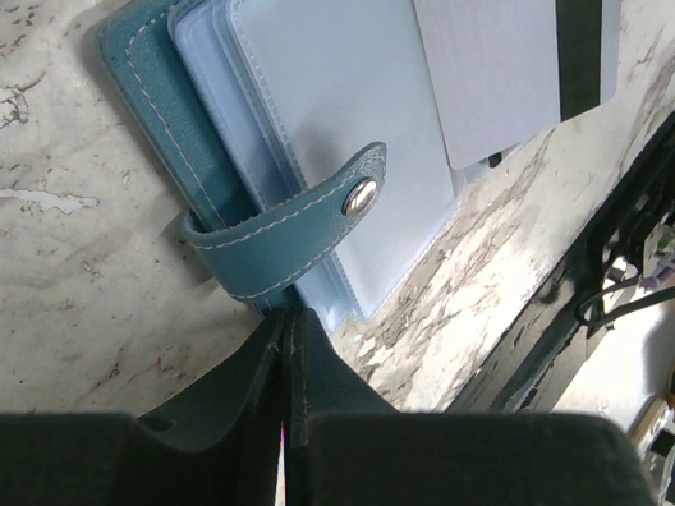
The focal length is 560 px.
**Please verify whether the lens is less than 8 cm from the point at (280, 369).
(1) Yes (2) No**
2

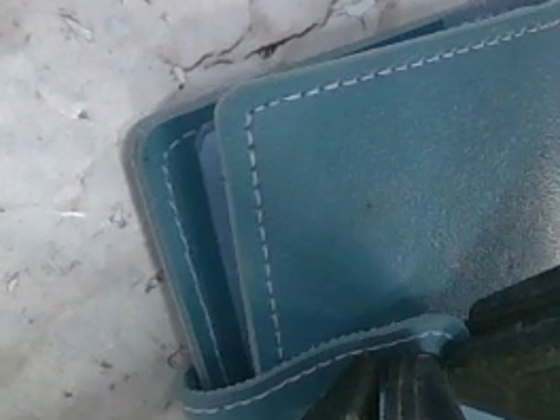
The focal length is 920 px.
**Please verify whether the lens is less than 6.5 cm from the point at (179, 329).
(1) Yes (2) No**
2

